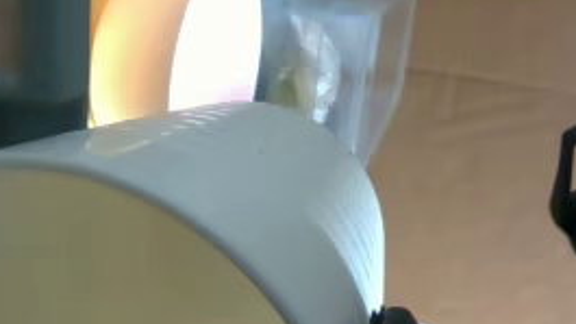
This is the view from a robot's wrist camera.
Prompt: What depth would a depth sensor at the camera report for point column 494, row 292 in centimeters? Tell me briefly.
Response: The depth of point column 494, row 292 is 106.1 cm.

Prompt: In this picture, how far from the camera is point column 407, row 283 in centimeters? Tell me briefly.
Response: From the viewpoint of this photo, point column 407, row 283 is 109.5 cm away.

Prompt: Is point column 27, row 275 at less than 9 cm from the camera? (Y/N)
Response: N.

